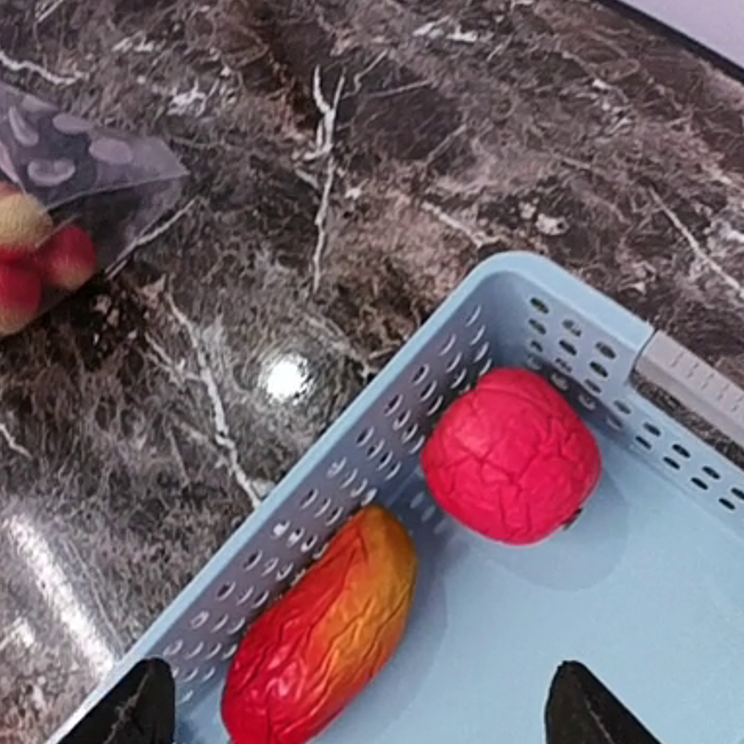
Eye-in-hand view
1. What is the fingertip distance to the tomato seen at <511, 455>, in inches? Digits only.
5.7
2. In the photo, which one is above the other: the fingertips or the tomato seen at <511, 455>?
the tomato seen at <511, 455>
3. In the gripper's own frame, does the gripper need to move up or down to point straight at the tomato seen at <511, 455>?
down
